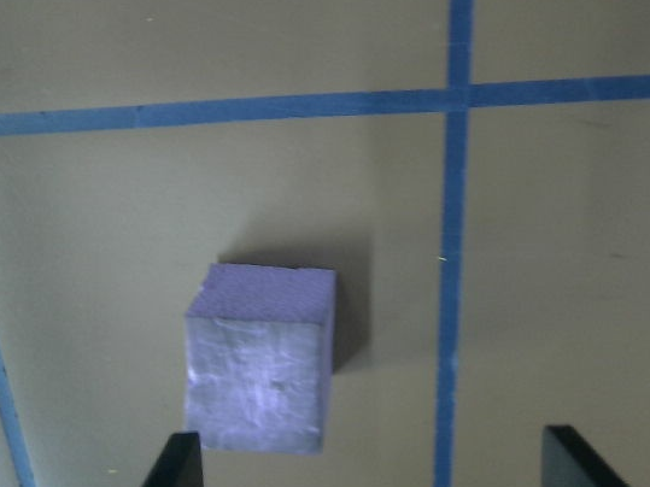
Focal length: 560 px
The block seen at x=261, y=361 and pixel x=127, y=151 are 11.5cm apart.
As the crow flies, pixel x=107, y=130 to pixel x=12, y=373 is 14.9cm.
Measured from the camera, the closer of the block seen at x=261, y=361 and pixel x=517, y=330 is the block seen at x=261, y=361.
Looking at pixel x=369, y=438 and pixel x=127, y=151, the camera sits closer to pixel x=127, y=151.
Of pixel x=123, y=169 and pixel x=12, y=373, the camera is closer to pixel x=123, y=169.
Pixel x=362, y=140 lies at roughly 24.8cm from the camera.
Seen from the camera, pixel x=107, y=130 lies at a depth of 25.3cm.
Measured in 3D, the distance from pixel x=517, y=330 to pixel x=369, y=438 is 9.9cm.
